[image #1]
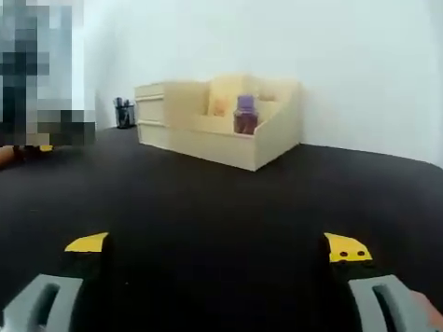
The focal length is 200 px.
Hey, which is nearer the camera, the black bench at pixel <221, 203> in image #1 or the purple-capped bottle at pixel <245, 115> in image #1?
The black bench.
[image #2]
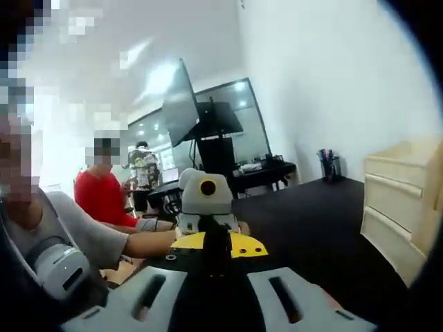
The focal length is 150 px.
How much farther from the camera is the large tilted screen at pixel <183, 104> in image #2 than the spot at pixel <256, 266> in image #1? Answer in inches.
21.6 inches.
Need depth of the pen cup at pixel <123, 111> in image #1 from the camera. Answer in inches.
30.2 inches.
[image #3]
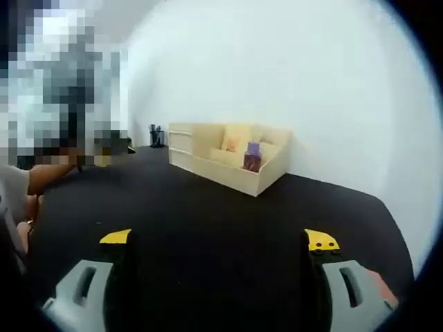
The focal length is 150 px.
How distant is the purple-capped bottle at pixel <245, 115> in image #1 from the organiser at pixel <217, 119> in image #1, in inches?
4.0 inches.
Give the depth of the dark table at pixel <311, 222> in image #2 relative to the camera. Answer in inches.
11.0 inches.
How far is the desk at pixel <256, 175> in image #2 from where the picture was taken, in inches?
49.0 inches.
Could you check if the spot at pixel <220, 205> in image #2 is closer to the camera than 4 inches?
No.
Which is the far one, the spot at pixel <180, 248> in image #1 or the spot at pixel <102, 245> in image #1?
The spot at pixel <180, 248> in image #1.
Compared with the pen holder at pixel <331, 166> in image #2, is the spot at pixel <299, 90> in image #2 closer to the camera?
No.
